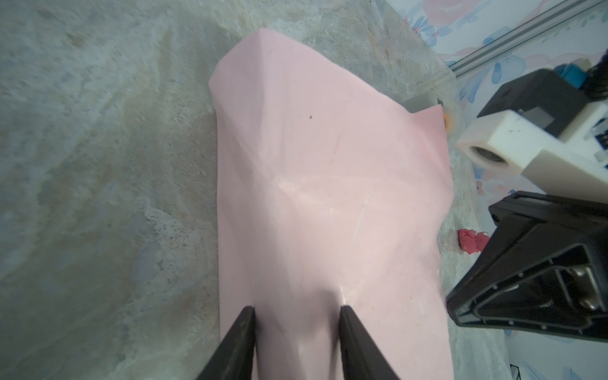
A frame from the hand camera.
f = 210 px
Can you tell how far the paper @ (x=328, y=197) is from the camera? 9.0 centimeters
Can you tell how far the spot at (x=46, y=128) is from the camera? 10.1 centimeters
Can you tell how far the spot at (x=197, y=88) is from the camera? 14.7 centimeters
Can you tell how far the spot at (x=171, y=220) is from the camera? 12.6 centimeters
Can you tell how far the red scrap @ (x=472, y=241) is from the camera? 39.4 centimeters
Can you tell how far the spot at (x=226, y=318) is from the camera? 13.1 centimeters
